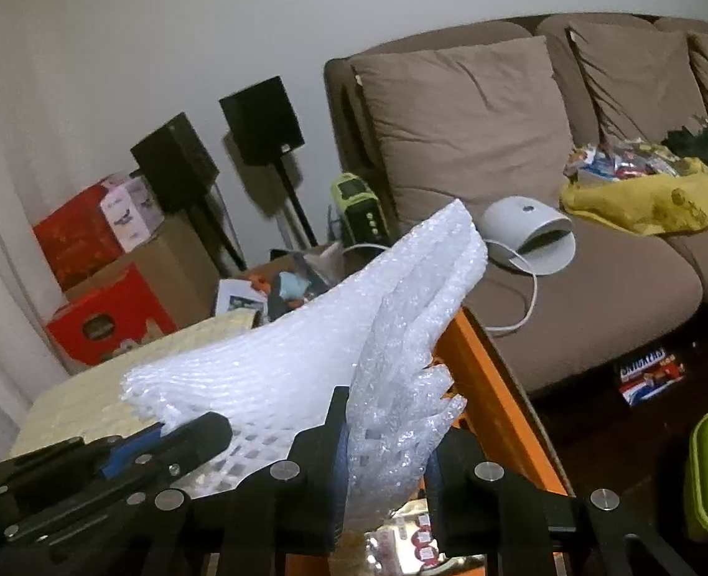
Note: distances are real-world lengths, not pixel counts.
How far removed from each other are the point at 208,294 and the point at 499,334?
78.0 centimetres

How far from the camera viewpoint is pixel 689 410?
632mm

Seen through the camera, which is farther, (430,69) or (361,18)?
(361,18)

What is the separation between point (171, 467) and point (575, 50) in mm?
1273

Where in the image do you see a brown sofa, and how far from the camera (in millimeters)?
(549, 183), 834 millimeters

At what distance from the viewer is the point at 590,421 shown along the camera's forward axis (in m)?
0.75

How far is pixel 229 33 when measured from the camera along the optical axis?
946 mm

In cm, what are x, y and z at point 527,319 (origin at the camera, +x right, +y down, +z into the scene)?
(28.7, 5.1, 58.6)

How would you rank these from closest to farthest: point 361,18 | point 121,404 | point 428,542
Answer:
point 428,542 < point 121,404 < point 361,18

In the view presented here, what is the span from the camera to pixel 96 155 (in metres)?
1.03

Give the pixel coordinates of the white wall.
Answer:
(113, 9)

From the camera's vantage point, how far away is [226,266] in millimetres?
1280

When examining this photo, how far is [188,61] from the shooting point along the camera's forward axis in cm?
96.7

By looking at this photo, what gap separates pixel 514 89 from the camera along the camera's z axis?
840 mm

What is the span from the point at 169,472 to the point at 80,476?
49 mm

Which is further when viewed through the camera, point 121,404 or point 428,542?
point 121,404

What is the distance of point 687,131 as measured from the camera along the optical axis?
73.0cm

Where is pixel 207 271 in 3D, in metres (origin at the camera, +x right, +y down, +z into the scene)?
(-0.432, -0.051, 1.072)

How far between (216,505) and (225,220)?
4.134 ft
